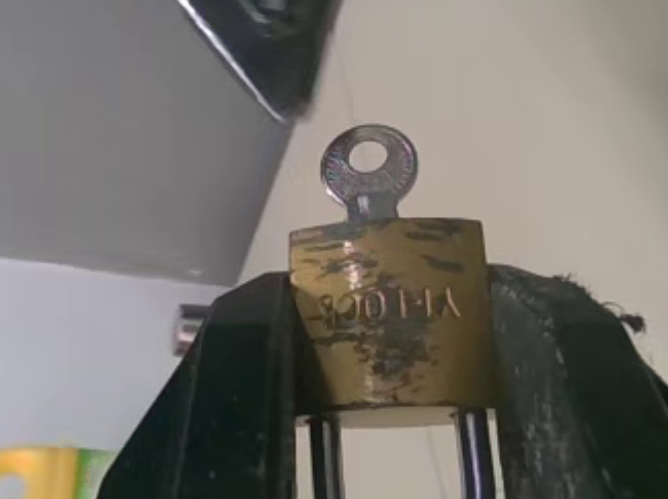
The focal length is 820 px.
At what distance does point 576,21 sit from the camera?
0.292 metres

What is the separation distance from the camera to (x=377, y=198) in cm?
10.4

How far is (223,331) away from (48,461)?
1.771 ft

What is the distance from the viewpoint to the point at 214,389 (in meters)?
0.073

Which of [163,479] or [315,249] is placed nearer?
[163,479]

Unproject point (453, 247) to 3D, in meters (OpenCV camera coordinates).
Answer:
(0.014, 0.000, 0.094)

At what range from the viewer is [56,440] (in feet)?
2.270

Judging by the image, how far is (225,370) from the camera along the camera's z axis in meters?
0.076

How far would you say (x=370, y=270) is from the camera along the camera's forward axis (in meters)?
0.093

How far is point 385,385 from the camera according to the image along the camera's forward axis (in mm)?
87

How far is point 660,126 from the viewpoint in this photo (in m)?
0.244

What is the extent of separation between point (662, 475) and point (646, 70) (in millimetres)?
216

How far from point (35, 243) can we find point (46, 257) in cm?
2.0

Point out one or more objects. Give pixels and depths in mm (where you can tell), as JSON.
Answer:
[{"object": "key", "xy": [366, 165]}, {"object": "brass padlock", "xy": [393, 321], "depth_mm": 90}]

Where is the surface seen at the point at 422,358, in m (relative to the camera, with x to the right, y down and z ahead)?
(0.009, 0.012, 0.088)

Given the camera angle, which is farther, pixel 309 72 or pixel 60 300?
pixel 60 300

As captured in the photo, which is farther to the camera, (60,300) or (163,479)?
(60,300)

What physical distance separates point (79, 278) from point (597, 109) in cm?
61.8
